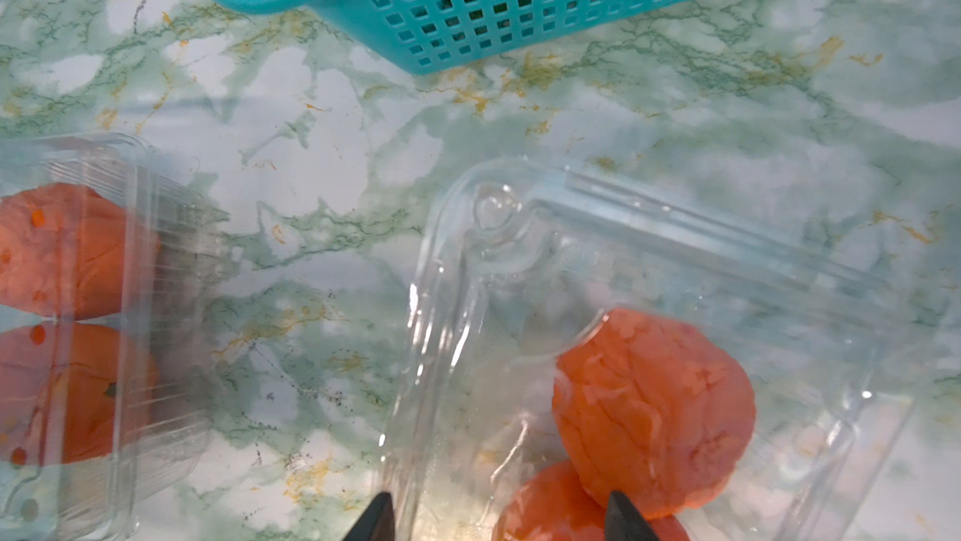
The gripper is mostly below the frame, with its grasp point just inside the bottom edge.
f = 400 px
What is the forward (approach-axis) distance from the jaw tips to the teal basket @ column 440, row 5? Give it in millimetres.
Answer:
Roughly 132 mm
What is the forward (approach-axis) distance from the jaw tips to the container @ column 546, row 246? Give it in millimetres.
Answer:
Roughly 134 mm
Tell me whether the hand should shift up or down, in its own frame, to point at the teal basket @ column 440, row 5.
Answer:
Up
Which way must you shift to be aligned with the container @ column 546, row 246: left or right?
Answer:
Right
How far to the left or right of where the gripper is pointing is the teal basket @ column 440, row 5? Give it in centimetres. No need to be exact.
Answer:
Left by 2 cm
